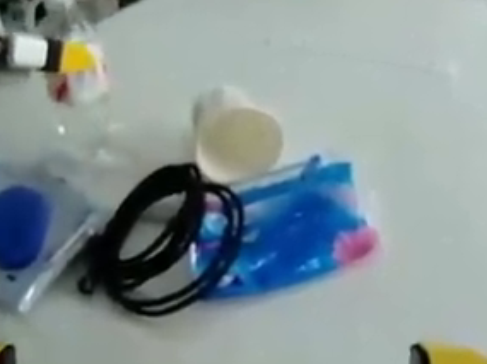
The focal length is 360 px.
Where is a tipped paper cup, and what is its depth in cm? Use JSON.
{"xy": [236, 135], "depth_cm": 28.3}
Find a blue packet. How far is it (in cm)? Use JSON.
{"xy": [298, 224], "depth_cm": 23.7}
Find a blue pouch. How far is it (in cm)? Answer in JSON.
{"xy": [16, 229], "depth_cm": 27.8}
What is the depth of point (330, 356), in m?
0.186
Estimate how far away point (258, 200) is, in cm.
25.3
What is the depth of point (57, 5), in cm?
26.4
